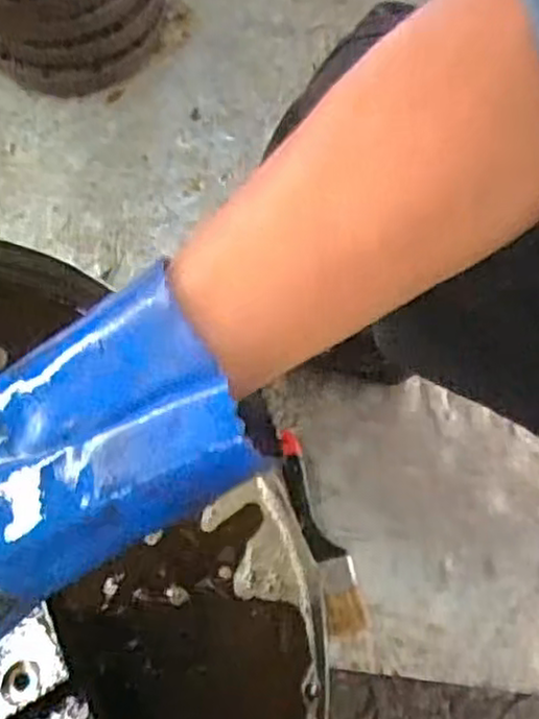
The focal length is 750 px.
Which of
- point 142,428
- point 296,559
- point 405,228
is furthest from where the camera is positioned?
point 296,559

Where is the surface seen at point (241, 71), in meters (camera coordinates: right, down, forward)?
(-0.041, -0.426, 1.082)

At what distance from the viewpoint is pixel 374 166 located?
260mm

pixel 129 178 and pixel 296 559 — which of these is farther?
pixel 129 178

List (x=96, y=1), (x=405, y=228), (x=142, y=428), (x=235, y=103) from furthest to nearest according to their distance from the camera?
(x=235, y=103)
(x=96, y=1)
(x=405, y=228)
(x=142, y=428)

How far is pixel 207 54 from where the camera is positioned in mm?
1070

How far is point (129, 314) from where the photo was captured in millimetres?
253

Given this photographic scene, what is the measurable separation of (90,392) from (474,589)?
634 millimetres

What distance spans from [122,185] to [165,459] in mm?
815

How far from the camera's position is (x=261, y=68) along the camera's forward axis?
1103 millimetres

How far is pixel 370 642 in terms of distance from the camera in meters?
0.757

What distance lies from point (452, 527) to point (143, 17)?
0.799 meters

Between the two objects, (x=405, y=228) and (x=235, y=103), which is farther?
(x=235, y=103)

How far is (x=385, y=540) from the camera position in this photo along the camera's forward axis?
79.0cm

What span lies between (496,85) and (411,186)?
42 mm

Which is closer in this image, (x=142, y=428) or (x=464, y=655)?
(x=142, y=428)

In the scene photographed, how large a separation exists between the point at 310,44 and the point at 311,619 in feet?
3.149

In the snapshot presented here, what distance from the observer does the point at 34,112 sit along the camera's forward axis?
1.022 meters

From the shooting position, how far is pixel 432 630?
0.766 m

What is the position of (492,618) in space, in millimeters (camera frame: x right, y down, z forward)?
(221, 257, 773)

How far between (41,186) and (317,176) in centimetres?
80.5

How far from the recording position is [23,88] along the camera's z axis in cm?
102.4

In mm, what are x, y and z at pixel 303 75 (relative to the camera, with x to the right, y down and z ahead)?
(53, -448, 1160)
